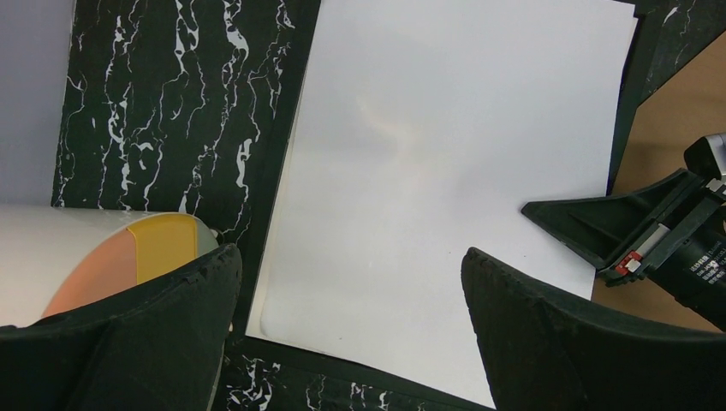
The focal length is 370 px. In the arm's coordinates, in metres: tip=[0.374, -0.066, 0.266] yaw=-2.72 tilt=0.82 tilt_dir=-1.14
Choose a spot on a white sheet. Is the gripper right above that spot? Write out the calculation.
White sheet: pixel (460, 98)
Going straight down, the gripper lands at: (356, 214)
Offset right in the image: about 0.106 m
Offset up in the image: about 0.120 m
Image right, in the arm's axes = (cos(yaw), sin(yaw)) = (cos(-2.72), sin(-2.72)) = (-0.912, -0.409)
Image up, in the arm's axes = (-sin(yaw), cos(yaw)) = (0.409, -0.912)
Move = offset right * image right + offset up * image up = 0.106 * (-0.912, -0.409) + 0.120 * (0.409, -0.912) = (-0.048, -0.153) m
Goal = tip + move = (0.374, -0.066) + (-0.048, -0.153) = (0.326, -0.219) m
Distance to move = sqrt((-0.048)^2 + (-0.153)^2) = 0.160 m
Lined up (within 0.02 m)? 0.160 >= 0.02, so no
